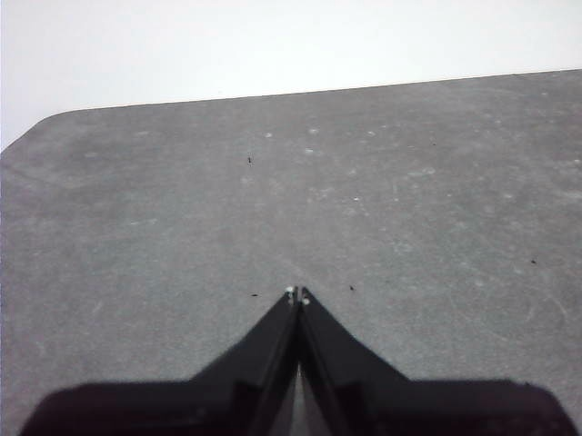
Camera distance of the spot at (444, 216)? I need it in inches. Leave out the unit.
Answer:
15.5
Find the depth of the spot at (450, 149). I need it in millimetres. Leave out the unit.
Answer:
524
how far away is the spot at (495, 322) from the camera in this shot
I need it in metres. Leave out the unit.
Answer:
0.280
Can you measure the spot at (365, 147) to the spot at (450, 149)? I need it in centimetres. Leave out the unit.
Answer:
10.7
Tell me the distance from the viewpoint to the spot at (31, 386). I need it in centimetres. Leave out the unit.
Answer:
25.7
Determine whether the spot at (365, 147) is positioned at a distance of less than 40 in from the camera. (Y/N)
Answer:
Y
